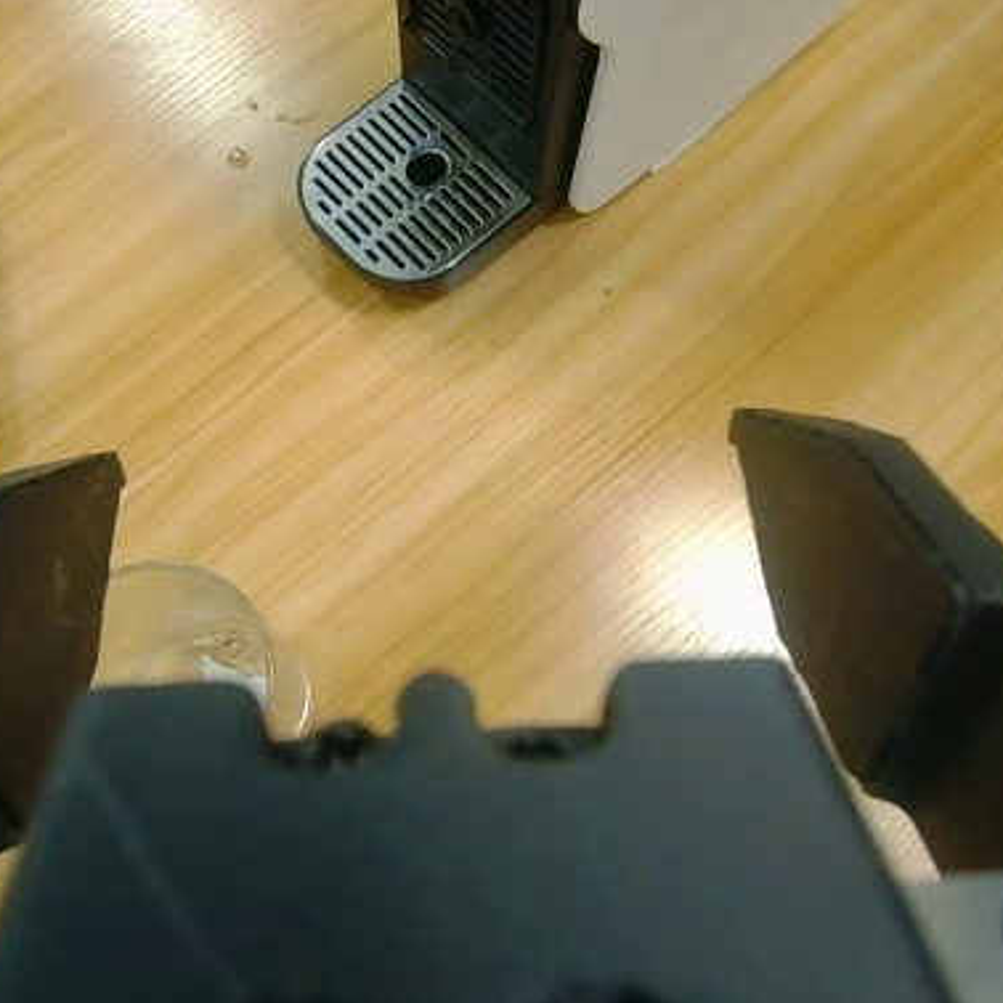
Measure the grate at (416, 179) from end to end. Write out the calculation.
Real span ≈ 7.5 cm
Edge pixels: (345, 256), (461, 133)
Span in pixels = √((461 − 345)² + (256 − 133)²) = 169 px
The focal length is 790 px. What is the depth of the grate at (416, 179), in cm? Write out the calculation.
Distance = focal length × real span / span in pixels = 790 × 7.5 / 169 = 35.1 cm
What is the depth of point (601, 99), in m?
0.28
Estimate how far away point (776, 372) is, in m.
0.33
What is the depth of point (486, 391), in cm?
33.3
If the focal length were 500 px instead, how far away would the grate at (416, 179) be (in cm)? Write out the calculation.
Distance = focal length × real span / span in pixels = 500 × 7.5 / 169 = 22.2 cm
